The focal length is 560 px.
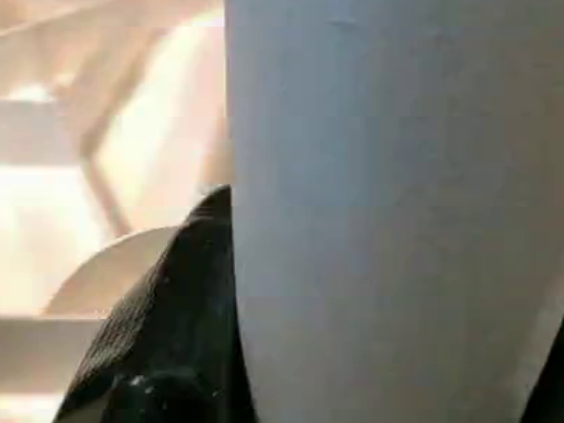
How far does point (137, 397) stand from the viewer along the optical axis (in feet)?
0.213

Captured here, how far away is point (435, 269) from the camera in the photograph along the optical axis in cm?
6.0

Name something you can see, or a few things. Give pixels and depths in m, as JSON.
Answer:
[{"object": "tube", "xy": [439, 132], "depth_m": 0.051}]

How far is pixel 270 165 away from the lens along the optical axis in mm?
61

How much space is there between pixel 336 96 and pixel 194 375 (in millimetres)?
37

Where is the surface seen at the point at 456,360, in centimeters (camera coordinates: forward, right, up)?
(6.8, 2.2, -1.8)

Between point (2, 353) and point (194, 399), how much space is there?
0.147 metres

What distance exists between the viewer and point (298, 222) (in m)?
0.062

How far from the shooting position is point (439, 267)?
2.36 inches

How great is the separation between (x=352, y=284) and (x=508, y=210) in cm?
1.9

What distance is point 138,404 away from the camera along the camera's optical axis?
0.064 meters

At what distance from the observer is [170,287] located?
78mm

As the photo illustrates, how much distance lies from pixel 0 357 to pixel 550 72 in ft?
0.626

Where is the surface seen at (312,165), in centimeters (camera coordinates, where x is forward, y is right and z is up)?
(5.7, 0.3, 0.5)

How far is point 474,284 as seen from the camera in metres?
0.061
